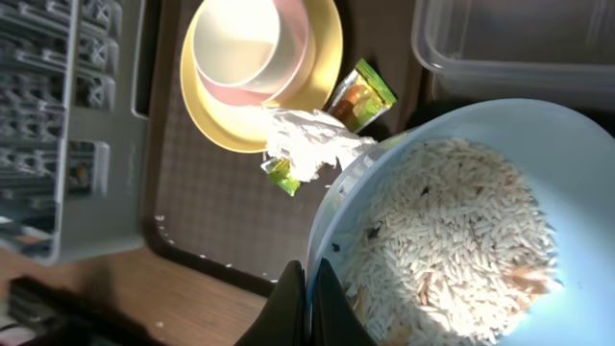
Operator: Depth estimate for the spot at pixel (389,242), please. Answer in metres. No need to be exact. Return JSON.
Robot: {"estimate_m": 0.13}
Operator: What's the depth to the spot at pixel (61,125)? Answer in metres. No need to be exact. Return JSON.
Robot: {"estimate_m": 0.30}
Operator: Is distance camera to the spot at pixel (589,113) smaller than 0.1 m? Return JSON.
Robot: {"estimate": false}
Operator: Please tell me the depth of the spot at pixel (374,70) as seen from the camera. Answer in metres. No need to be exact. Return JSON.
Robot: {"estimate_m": 0.27}
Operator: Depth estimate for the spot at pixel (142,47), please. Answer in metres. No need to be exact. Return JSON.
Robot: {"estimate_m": 0.36}
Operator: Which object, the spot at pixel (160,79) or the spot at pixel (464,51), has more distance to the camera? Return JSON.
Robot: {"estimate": "spot at pixel (160,79)"}
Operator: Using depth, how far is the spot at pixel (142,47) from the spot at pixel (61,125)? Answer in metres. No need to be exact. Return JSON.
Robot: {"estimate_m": 0.12}
